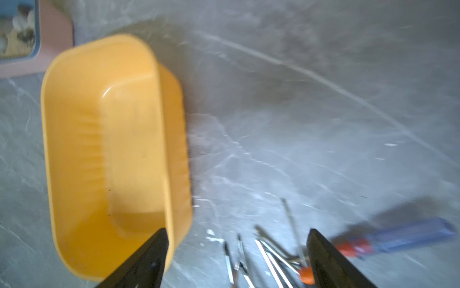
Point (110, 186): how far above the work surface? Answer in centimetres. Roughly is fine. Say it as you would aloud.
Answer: zero centimetres
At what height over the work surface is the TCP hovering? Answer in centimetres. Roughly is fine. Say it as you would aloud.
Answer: eleven centimetres
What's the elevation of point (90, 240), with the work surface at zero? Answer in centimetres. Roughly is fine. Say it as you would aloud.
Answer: three centimetres
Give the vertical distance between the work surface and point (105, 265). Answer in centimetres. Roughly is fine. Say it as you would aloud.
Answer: five centimetres
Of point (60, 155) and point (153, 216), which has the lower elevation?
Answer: point (153, 216)
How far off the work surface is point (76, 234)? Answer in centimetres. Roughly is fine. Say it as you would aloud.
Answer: four centimetres
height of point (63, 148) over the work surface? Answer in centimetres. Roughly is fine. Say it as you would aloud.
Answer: four centimetres
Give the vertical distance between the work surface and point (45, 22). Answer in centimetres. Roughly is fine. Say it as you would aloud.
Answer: three centimetres
